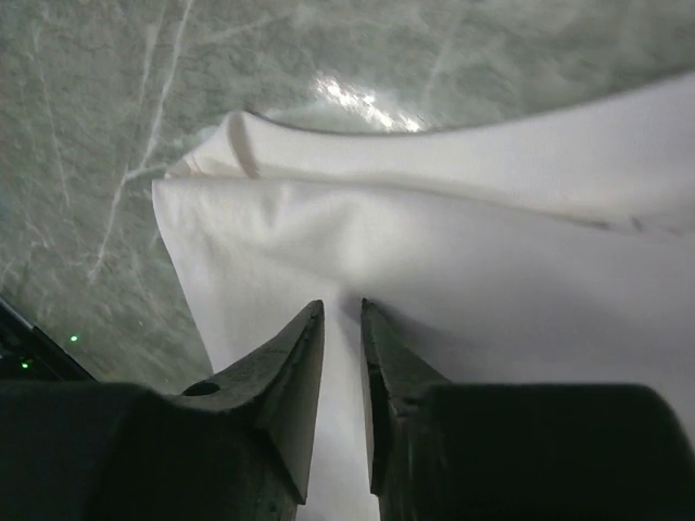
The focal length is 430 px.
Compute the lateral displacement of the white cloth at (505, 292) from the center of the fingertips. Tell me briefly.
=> Just about 49 mm to the right.
